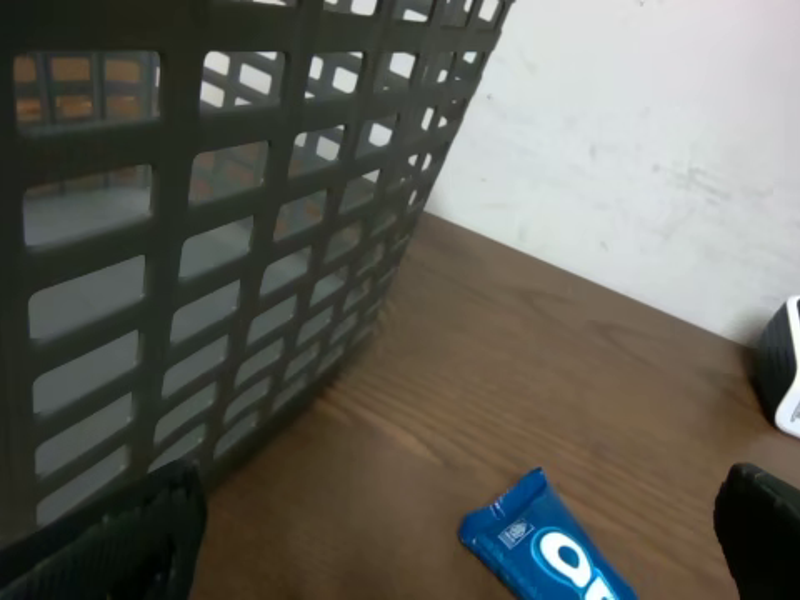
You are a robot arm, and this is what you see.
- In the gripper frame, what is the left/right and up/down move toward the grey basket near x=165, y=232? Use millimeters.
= left 67 / up 32
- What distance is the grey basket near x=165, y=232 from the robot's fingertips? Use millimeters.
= 88
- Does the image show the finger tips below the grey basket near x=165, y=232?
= Yes.
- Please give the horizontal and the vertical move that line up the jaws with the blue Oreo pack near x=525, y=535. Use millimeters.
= right 35 / down 154
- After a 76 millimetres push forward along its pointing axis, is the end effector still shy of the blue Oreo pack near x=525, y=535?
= Yes.
